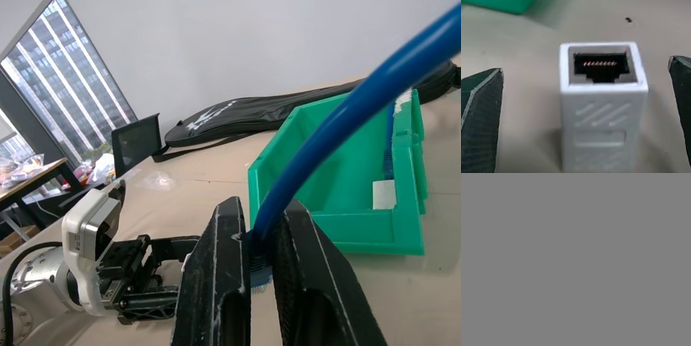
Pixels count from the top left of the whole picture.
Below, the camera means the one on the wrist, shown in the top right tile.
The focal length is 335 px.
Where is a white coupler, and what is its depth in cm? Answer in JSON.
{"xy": [601, 105], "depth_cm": 8.1}
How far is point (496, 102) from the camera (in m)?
0.10
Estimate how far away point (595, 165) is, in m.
0.10
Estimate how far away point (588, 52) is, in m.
0.09
